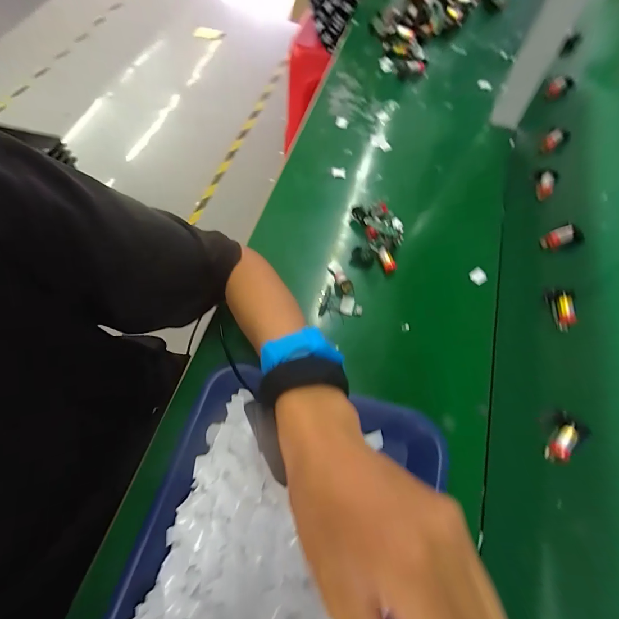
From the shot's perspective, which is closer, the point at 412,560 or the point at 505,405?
the point at 412,560

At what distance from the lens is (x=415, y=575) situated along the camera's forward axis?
11.4 centimetres

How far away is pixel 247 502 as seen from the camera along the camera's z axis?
1.012 ft

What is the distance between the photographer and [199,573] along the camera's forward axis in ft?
0.934

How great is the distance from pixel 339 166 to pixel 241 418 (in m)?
0.397

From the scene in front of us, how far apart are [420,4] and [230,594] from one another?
1079 millimetres

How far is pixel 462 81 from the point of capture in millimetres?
661

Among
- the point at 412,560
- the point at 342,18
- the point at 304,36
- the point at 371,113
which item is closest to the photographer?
the point at 412,560

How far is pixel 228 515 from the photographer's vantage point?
0.304 metres

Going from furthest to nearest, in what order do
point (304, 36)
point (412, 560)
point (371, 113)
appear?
point (304, 36)
point (371, 113)
point (412, 560)

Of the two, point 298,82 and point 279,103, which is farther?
point 279,103

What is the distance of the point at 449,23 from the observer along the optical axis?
676mm

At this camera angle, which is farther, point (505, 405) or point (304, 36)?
point (304, 36)

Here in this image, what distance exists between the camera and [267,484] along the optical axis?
321mm

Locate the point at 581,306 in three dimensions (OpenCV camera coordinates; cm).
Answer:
(87.7, -0.8, 105.4)

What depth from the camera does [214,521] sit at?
301 mm

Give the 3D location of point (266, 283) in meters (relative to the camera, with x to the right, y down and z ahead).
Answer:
(-0.044, -0.026, 0.332)

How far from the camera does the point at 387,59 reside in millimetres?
640

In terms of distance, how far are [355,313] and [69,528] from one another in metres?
0.391

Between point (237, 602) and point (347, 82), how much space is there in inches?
29.49

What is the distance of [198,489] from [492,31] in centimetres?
103.3

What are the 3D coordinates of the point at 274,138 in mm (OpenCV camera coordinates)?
(-175, -869, 1660)

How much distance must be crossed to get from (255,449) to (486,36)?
37.95 inches
